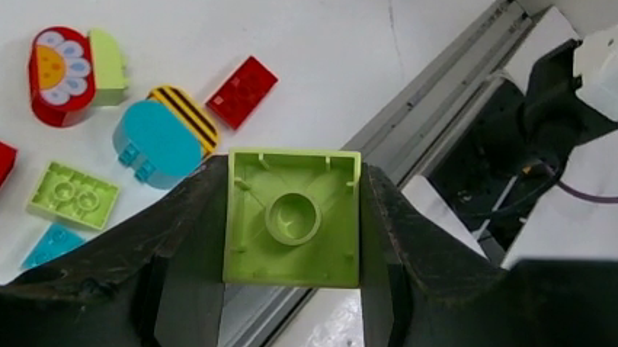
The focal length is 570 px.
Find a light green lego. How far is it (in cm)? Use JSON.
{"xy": [293, 199], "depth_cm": 13.7}
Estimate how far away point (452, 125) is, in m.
0.605
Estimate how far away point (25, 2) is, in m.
0.414
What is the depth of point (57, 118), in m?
0.379
